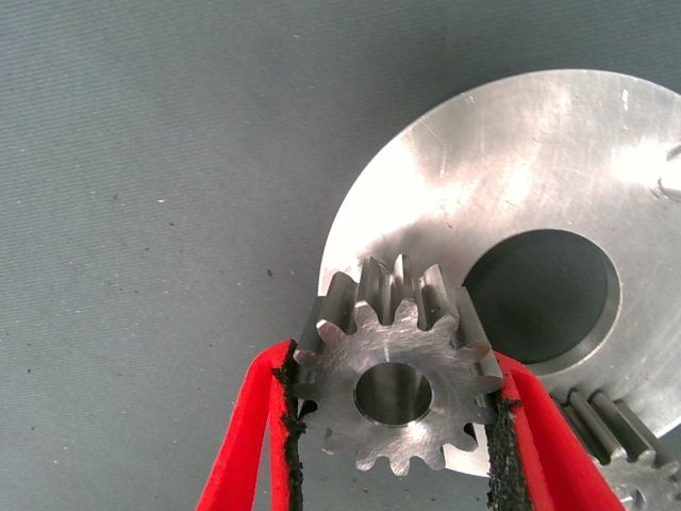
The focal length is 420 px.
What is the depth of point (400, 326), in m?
0.08
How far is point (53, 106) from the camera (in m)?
0.12
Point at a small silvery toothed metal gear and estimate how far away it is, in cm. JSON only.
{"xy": [400, 367], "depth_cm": 8.7}
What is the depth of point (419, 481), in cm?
16.1
